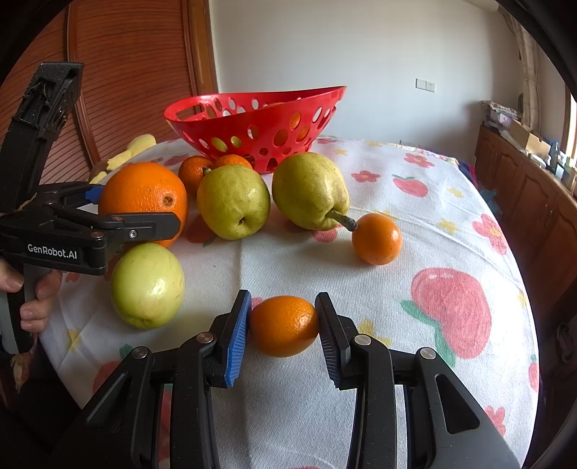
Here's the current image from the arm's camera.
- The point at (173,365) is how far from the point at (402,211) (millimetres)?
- 222 millimetres
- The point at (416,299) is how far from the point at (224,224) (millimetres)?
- 146 millimetres
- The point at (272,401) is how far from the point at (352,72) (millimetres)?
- 2062 millimetres
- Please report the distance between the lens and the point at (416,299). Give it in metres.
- 0.127 metres
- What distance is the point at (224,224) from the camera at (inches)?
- 6.2 inches
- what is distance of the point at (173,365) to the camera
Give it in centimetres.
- 6.6 centimetres
